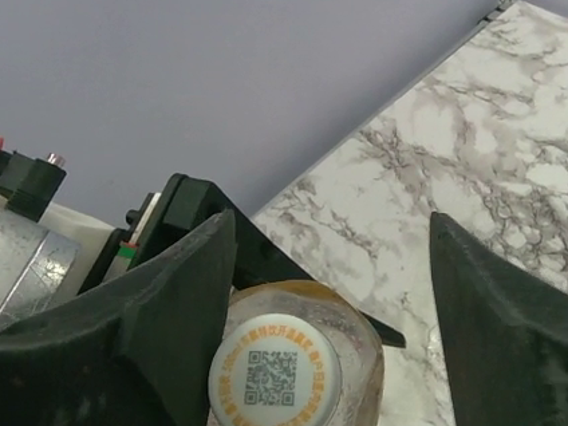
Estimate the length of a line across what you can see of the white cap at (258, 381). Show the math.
Real size: about 2.8 cm
Edges: (209, 381), (340, 381)
Size in pixels = 340 - 209 = 131 px
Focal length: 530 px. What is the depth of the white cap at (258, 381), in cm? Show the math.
Depth = focal length * real size / size in pixels = 530 * 2.8 / 131 = 11.3 cm
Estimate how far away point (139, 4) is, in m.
0.547
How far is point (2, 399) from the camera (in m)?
0.051
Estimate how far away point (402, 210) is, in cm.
69.5
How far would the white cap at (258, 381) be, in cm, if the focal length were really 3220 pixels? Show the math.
Depth = focal length * real size / size in pixels = 3220 * 2.8 / 131 = 68.8 cm
